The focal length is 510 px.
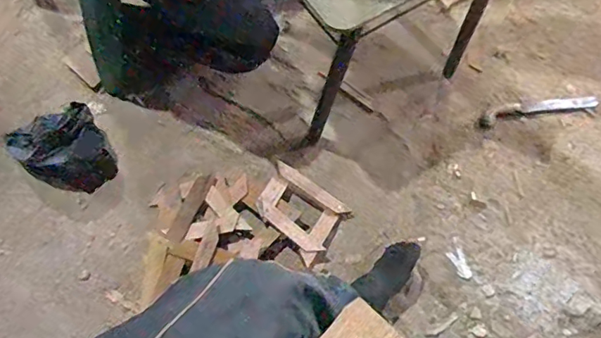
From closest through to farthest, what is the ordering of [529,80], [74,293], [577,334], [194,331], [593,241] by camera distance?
[194,331] → [74,293] → [577,334] → [593,241] → [529,80]

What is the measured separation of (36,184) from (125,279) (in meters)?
0.300

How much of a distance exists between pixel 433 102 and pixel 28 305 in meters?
1.048

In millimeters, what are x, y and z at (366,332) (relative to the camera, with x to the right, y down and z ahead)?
(63, 158, 498)

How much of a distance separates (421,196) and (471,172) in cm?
14.2

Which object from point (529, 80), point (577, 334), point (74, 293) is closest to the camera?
point (74, 293)

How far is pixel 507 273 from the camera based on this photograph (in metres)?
1.173

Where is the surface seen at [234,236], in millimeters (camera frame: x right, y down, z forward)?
(-136, 140, 1040)

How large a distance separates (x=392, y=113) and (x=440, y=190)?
213mm

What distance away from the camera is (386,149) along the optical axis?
1210mm

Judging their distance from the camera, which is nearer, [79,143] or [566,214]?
[79,143]

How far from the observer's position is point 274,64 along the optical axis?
1353mm

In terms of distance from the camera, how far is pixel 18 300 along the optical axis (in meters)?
0.994

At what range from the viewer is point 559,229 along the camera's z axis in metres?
1.241

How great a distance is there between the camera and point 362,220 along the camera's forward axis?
115.5cm

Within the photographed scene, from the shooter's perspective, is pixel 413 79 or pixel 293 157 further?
pixel 413 79

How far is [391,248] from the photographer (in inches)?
44.17

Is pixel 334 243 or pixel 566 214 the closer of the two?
pixel 334 243

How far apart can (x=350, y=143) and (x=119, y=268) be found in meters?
0.585

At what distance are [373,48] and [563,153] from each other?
533 millimetres

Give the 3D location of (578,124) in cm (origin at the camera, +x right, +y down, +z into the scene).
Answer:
(69.9, -11.2, 137.1)

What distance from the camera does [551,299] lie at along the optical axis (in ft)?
3.794

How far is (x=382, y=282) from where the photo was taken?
1053mm
